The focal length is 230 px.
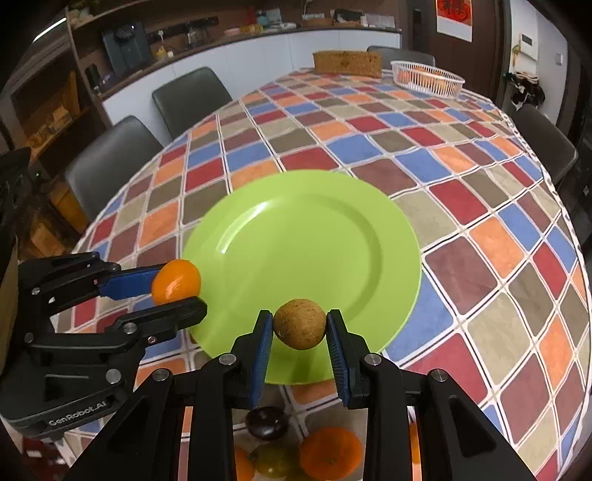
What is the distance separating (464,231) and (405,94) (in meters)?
0.521

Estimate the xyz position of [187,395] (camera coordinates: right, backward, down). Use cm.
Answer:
(-4.0, -6.3, 5.0)

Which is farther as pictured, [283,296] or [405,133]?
[405,133]

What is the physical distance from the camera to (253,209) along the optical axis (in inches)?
9.53

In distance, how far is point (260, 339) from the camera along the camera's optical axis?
9.4cm

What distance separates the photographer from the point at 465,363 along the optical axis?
0.134 meters

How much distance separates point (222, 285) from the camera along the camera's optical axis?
7.83 inches

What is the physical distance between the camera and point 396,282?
0.552ft

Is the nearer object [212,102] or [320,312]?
[320,312]

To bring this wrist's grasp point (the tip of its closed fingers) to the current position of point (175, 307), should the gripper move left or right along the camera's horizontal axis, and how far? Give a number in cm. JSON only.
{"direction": "left", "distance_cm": 6.8}

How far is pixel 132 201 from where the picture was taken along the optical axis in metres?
0.333

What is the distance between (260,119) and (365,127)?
0.227 m

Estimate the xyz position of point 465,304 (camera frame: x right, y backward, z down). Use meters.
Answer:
(0.149, -0.162, 0.044)

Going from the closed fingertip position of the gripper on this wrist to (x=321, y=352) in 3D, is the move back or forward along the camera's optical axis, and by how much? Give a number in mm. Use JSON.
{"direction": "forward", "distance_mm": 18}

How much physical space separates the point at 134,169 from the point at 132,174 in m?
0.019

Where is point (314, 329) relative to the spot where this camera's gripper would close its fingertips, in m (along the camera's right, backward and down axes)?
(0.006, 0.019, 0.001)

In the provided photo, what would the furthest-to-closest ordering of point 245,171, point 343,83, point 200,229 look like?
point 343,83 → point 245,171 → point 200,229

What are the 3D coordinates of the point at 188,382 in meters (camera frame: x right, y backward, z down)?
(-0.042, -0.069, 0.048)

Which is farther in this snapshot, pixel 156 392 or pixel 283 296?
pixel 283 296

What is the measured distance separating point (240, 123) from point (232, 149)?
0.420 ft

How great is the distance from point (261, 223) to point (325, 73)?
80.7 cm

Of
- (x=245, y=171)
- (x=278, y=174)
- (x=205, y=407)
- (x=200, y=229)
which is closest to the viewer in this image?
(x=205, y=407)

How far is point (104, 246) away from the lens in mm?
278

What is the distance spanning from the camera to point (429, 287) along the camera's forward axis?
17.8cm

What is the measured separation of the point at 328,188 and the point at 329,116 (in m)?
0.256

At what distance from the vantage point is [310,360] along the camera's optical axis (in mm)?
145

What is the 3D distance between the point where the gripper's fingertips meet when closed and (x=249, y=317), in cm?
6.8
